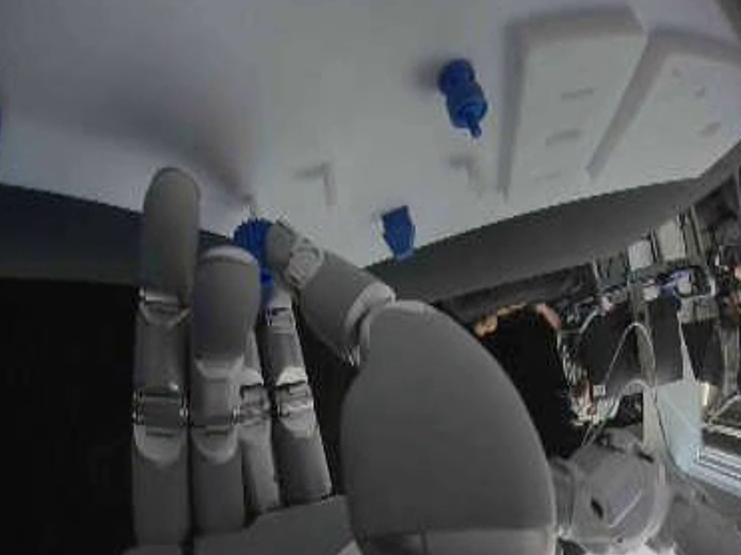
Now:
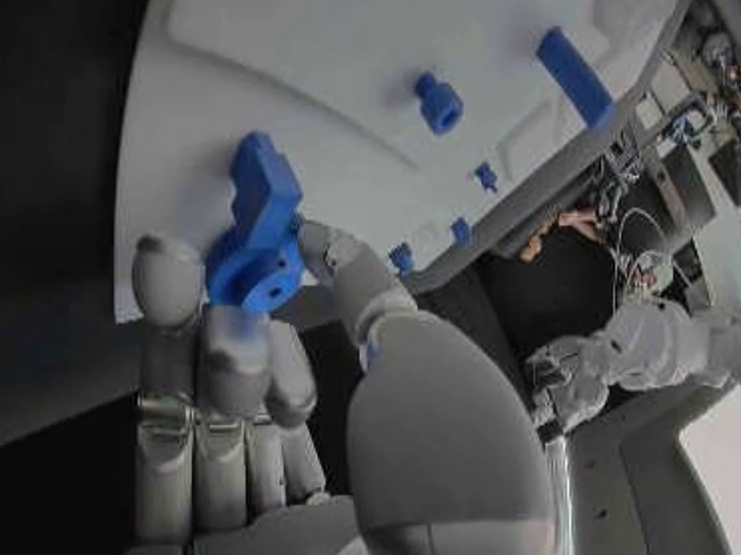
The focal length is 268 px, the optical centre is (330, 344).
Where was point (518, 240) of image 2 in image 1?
[476, 308]
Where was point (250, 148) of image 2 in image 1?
moved
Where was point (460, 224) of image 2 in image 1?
[398, 216]
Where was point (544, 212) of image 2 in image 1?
[511, 291]
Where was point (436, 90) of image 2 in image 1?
moved
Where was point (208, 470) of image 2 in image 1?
moved
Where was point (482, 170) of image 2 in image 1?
[456, 74]
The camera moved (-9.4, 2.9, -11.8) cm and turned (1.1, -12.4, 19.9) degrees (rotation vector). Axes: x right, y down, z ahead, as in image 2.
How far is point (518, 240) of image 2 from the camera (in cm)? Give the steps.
Same point in image 1: (476, 308)
Lens distortion: too large to triangulate
Depth by eye ~ 118.2 cm
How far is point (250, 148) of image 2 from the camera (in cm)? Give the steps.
Same point in image 1: it moved, so can't triangulate
Depth by eye ~ 7.3 cm
